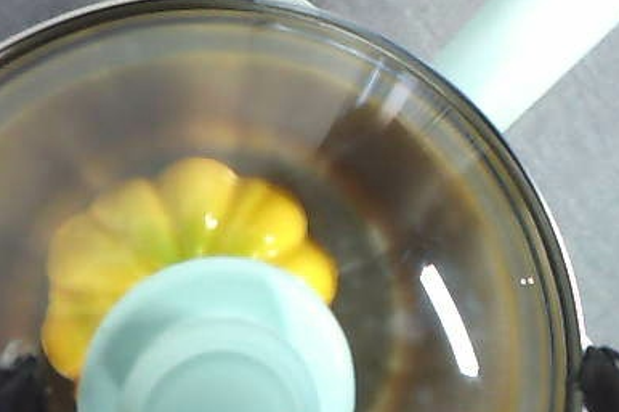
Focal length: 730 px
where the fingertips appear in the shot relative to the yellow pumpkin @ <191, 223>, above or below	below
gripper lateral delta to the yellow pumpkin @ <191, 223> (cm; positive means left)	2.7
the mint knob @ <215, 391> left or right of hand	left
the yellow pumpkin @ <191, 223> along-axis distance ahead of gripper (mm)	34
